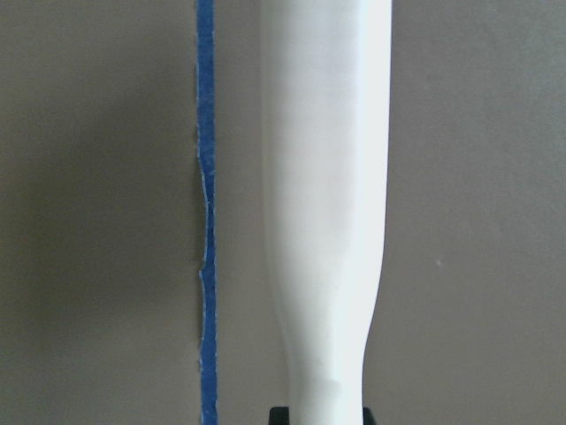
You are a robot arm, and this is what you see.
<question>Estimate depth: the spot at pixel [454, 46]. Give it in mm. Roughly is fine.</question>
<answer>Looks like 195 mm.</answer>
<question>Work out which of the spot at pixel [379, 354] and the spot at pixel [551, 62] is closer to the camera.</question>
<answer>The spot at pixel [551, 62] is nearer the lens.</answer>
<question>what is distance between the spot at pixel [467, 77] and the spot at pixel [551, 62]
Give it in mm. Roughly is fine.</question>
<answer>37 mm</answer>
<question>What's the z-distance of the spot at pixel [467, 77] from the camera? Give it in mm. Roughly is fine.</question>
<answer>Somewhere near 196 mm.</answer>
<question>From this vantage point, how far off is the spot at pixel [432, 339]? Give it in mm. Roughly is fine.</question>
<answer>213 mm.</answer>
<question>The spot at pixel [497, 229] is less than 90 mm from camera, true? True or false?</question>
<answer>false</answer>
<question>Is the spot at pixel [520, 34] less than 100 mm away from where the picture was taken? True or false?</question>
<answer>false</answer>
